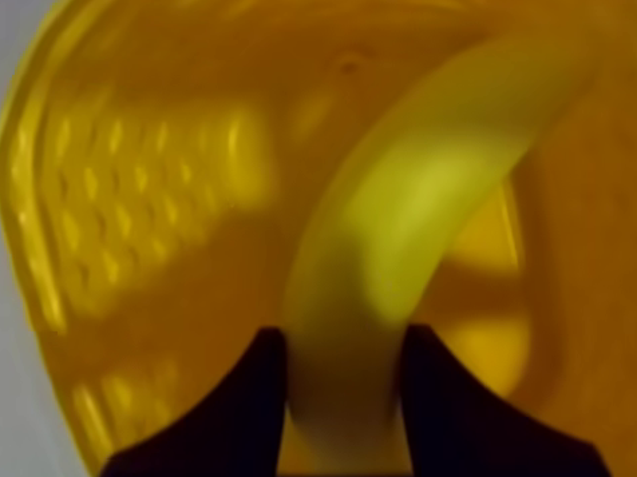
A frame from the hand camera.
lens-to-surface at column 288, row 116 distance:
196 millimetres.
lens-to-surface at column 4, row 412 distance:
336 millimetres.
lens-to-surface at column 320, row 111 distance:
195 millimetres.
